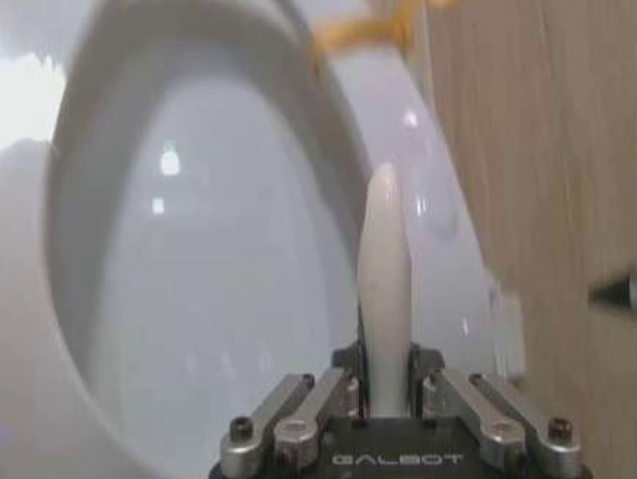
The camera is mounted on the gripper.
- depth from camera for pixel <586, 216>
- approx. 55.8 centimeters
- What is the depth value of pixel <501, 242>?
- approx. 69.7 centimeters
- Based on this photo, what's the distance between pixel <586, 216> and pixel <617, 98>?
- approx. 11.0 centimeters
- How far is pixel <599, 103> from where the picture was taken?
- approx. 54.2 centimeters
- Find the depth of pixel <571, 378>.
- approx. 58.3 centimeters
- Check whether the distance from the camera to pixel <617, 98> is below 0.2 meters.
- no
